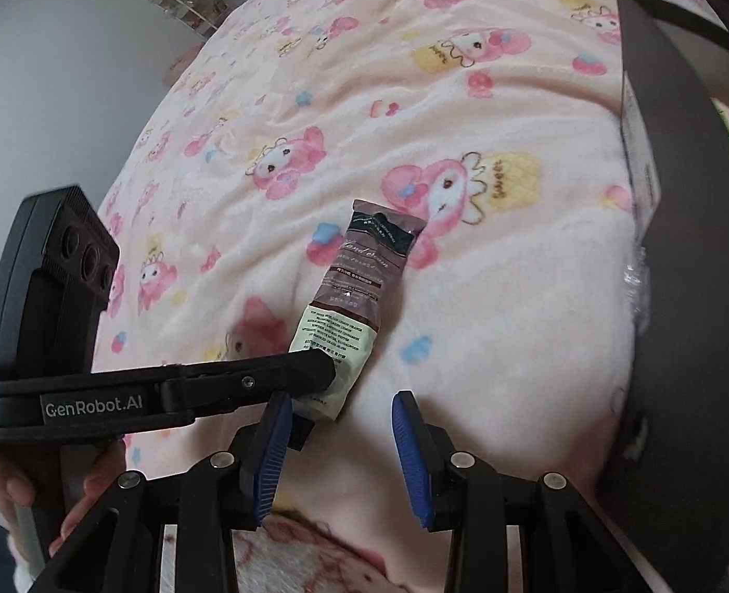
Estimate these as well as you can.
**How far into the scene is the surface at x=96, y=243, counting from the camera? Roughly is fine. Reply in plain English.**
In this image, the depth of the surface at x=96, y=243 is roughly 12 cm.

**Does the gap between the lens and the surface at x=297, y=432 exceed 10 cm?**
Yes

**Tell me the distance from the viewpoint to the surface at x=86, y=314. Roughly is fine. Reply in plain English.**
Along the camera's viewing axis, the surface at x=86, y=314 is 11 cm out.

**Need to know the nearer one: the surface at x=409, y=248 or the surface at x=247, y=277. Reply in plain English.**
In the comparison between the surface at x=409, y=248 and the surface at x=247, y=277, the closer to the camera is the surface at x=409, y=248.

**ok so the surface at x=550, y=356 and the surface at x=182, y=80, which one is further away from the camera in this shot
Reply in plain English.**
Out of the surface at x=550, y=356 and the surface at x=182, y=80, the one further from the camera is the surface at x=182, y=80.

